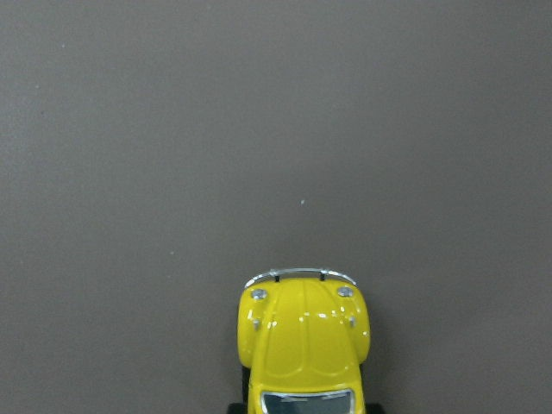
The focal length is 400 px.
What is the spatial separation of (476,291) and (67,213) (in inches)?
7.15

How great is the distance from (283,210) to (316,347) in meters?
0.070

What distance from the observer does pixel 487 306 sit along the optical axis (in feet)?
0.586

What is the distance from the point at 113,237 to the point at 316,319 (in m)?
0.095

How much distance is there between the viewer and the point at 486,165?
19.2 centimetres

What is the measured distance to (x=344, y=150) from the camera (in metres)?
0.186

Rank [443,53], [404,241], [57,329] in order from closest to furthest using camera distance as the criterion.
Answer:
1. [57,329]
2. [404,241]
3. [443,53]

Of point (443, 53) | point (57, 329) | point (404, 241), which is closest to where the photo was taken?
point (57, 329)

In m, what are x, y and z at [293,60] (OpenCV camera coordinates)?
(0.008, -0.071, 0.192)

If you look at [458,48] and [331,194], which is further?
[458,48]

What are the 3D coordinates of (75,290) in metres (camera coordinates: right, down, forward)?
(-0.082, 0.033, 0.164)

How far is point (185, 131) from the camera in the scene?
18.1 cm

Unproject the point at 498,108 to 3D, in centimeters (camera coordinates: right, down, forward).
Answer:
(11.0, -5.0, 19.8)

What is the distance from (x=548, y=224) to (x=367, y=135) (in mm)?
95

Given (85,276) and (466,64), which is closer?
(85,276)

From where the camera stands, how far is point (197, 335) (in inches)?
6.49

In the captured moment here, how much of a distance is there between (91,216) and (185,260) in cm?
4.4

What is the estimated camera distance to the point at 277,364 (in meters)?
0.122

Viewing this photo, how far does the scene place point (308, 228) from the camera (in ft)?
0.583

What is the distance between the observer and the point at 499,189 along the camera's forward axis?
0.623ft

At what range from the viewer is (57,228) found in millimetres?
168

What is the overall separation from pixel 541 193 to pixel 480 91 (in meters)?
0.057

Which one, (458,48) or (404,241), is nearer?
(404,241)
